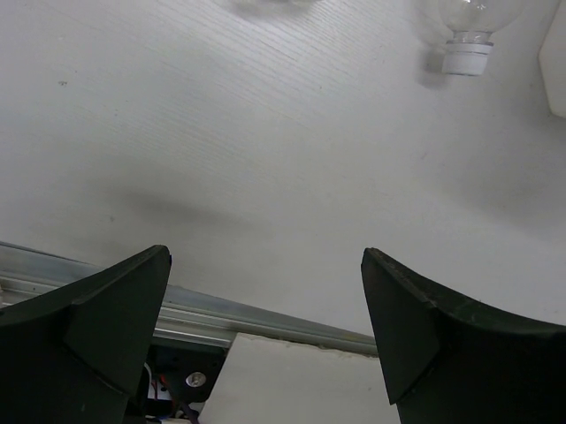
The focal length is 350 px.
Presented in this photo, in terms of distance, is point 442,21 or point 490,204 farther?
point 490,204

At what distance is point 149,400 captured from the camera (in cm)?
35.2

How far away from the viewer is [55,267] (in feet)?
0.963

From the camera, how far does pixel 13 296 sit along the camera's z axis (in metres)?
0.295

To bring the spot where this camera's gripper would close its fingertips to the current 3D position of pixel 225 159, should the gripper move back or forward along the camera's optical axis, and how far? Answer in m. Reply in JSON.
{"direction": "forward", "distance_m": 0.135}

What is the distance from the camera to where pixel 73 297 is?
88mm

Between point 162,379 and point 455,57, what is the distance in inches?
15.35

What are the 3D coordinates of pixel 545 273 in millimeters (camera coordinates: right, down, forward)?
(335, 72, 427)

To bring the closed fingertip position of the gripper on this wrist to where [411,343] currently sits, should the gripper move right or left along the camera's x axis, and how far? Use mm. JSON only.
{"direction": "right", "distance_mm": 43}

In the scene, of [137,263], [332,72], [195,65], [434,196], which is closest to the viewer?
[137,263]

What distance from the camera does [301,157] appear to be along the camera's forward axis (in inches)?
11.75

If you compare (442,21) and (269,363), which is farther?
(269,363)

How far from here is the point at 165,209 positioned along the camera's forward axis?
28.9 centimetres

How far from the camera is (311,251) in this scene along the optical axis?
0.337 metres

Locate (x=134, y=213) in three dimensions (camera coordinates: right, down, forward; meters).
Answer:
(-0.116, -0.002, 0.284)

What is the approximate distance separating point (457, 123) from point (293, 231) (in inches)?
7.22

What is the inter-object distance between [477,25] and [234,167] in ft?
0.689

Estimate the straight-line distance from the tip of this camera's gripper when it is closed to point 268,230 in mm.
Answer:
168

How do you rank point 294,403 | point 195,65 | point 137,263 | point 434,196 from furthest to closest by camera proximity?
point 294,403
point 434,196
point 195,65
point 137,263

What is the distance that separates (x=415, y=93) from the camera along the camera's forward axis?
0.300 meters

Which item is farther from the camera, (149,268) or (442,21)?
(442,21)

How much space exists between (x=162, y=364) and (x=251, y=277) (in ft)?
0.411

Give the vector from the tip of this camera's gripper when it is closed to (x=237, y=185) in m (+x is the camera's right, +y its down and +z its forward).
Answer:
(-0.028, -0.042, 0.145)

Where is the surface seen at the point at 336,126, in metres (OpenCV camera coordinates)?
(0.051, -0.075, 0.295)

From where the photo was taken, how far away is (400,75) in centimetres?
29.1

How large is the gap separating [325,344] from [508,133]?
289mm

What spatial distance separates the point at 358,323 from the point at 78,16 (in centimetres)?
37.3
